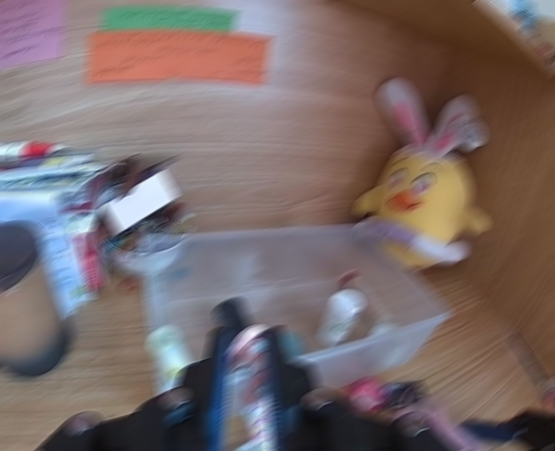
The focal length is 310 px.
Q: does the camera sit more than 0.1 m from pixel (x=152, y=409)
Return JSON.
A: {"value": false}
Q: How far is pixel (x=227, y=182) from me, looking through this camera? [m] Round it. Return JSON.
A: {"value_m": 0.41}
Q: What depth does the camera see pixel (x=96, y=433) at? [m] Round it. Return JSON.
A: {"value_m": 0.06}
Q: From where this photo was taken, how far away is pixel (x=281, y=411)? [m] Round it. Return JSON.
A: {"value_m": 0.07}
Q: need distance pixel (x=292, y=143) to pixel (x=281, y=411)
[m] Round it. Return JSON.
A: {"value_m": 0.38}
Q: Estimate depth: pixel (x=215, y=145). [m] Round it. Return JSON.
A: {"value_m": 0.38}
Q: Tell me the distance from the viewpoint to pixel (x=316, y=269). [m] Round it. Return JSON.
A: {"value_m": 0.38}
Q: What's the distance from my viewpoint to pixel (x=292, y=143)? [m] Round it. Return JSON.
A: {"value_m": 0.42}
